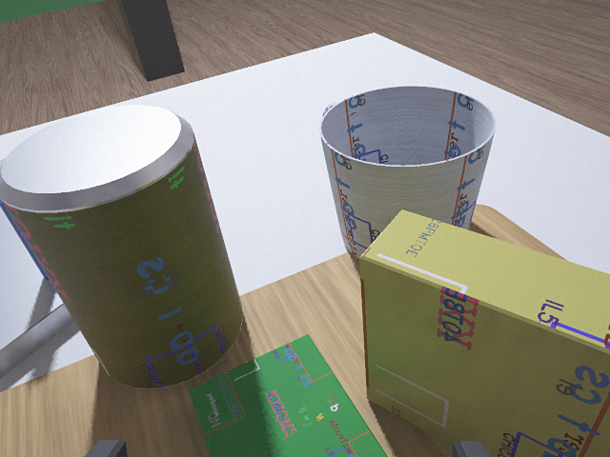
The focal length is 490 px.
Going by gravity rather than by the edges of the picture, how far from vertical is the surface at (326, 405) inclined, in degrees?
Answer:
90 degrees
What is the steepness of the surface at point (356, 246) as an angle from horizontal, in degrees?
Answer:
84 degrees
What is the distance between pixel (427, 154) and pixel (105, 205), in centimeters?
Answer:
20 cm
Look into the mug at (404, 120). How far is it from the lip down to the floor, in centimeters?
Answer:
7 cm
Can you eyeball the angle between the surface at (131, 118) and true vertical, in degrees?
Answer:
90 degrees
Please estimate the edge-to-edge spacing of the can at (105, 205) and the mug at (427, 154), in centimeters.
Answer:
6 cm
